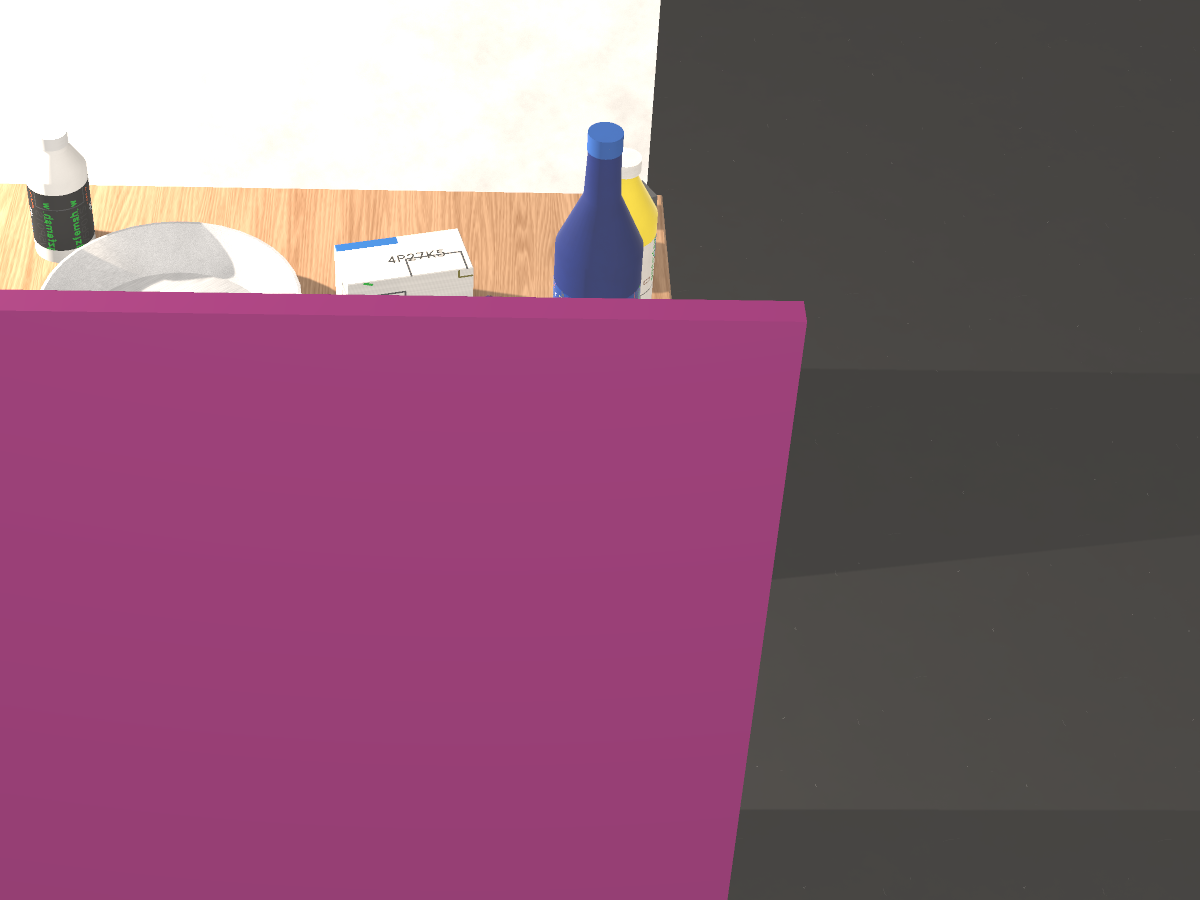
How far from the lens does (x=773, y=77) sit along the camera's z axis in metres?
4.12

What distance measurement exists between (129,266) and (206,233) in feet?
0.26

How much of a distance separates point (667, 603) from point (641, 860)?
0.28 metres

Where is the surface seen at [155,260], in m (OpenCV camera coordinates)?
(-0.424, -0.181, 2.220)

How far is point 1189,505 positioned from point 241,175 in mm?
1488

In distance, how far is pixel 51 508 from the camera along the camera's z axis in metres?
1.49

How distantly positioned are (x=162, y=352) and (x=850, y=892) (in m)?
1.63

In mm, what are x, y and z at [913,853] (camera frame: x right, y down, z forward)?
(387, 497, 2866)

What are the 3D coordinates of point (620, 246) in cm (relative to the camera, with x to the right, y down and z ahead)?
(1.7, -17.2, 196.3)

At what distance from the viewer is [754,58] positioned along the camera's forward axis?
4.17 meters

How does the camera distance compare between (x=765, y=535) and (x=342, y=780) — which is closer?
(x=765, y=535)

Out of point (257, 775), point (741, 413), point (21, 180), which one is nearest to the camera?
point (741, 413)

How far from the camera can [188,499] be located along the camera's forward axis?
4.898 feet

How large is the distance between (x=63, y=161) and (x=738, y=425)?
954mm

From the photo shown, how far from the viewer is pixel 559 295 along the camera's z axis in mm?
2006

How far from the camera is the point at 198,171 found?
105.02 inches

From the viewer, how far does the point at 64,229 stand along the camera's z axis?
7.249 ft

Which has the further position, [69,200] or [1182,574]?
[1182,574]

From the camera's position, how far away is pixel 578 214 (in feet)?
6.43

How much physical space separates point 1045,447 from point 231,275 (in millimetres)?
1586

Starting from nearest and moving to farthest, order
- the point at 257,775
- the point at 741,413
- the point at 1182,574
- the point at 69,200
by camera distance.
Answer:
1. the point at 741,413
2. the point at 257,775
3. the point at 69,200
4. the point at 1182,574

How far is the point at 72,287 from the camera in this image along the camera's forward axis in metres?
2.17

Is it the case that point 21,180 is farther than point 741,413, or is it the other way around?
point 21,180
